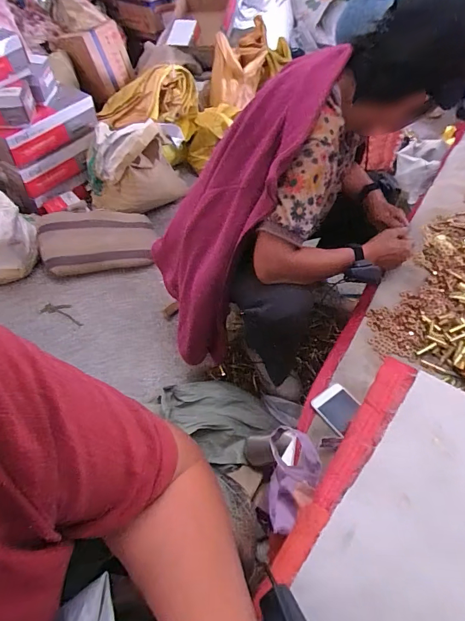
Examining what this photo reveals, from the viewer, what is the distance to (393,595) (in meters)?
0.32

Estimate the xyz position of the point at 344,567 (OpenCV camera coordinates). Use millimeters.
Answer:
(98, 223, 330)

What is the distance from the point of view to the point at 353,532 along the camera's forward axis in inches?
13.64

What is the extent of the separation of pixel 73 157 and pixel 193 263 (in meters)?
0.95

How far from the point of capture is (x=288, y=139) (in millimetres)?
673

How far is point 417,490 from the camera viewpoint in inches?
14.42

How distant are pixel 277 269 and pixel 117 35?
169.3 centimetres

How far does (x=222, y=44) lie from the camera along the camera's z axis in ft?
5.66

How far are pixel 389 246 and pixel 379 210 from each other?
0.19 metres

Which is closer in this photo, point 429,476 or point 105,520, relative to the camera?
point 105,520

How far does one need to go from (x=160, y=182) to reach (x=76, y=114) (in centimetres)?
40.4

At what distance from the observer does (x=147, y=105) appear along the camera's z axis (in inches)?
62.37

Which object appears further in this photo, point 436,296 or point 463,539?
point 436,296

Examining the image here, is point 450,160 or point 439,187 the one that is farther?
point 450,160

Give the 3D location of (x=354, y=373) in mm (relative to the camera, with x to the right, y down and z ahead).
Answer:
(220, 114, 686)

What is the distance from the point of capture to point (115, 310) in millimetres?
1360

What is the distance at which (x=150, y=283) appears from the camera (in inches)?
55.34

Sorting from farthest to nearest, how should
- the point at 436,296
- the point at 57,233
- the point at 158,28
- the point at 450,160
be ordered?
the point at 158,28 > the point at 57,233 > the point at 450,160 > the point at 436,296

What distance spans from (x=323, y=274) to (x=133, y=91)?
53.39 inches

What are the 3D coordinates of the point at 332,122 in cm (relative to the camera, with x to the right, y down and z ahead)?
(17.8, -33.1, 67.2)

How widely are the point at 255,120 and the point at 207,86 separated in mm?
1365

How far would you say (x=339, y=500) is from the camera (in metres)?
0.36

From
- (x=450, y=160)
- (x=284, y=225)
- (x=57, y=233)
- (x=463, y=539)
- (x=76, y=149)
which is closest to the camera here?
(x=463, y=539)
